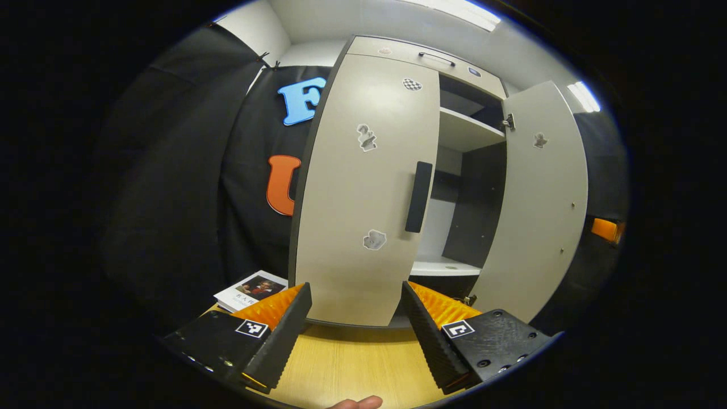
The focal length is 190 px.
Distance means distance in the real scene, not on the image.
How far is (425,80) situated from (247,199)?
2.490ft

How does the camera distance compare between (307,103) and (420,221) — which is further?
(307,103)

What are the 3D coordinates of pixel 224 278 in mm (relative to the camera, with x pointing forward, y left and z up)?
(626, 663, -383)

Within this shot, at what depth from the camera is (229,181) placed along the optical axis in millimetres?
604

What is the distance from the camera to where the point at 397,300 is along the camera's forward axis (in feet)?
1.145

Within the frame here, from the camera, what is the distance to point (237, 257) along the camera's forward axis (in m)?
0.665

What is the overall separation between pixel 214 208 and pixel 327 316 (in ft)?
1.980

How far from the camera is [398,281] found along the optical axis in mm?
342

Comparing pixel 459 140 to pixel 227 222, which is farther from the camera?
pixel 227 222

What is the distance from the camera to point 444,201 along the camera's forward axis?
58.8 cm

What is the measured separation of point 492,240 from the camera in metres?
0.377

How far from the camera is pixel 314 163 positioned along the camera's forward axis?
30.1cm

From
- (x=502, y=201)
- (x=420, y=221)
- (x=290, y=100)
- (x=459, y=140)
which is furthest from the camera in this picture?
(x=290, y=100)

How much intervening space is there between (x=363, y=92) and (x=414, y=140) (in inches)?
5.79

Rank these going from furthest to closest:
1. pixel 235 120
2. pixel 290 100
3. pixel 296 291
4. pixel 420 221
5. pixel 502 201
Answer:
pixel 290 100, pixel 235 120, pixel 502 201, pixel 420 221, pixel 296 291

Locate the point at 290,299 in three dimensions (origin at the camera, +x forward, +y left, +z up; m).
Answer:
(0.113, 0.054, -0.078)

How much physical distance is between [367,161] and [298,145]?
0.489 metres

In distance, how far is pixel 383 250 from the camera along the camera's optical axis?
329 mm

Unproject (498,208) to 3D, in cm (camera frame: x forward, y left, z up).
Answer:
(37.0, -35.0, -0.2)

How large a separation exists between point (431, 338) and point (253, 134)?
85.6 centimetres

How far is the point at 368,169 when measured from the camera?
0.307 m

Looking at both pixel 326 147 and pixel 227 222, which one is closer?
pixel 326 147

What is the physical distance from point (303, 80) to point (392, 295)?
3.395 ft
